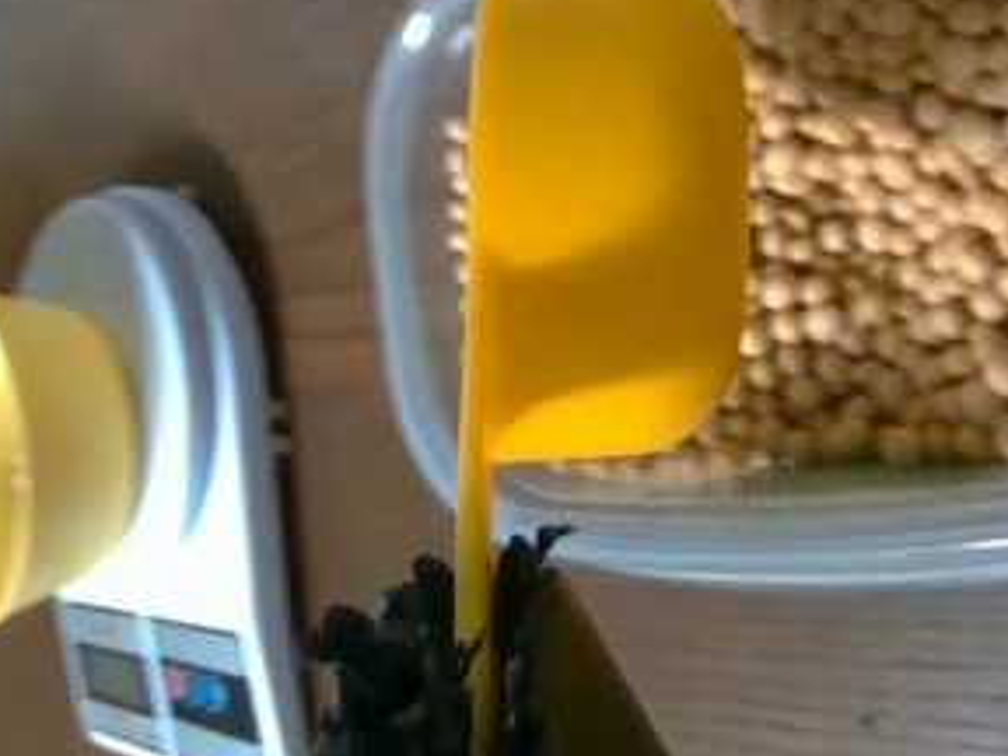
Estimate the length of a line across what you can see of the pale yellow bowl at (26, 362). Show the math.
Actual size: about 10.1 cm
Edges: (19, 299), (19, 607)
Apparent size = 607 - 299 = 308 px
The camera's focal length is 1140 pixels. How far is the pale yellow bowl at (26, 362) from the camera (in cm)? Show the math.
Depth = focal length * actual size / apparent size = 1140 * 10.1 / 308 = 37.4 cm
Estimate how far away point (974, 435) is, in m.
0.173
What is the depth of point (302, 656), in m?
0.382
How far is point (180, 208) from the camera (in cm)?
41.5
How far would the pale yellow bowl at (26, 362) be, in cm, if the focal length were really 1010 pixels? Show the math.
Depth = focal length * actual size / apparent size = 1010 * 10.1 / 308 = 33.1 cm
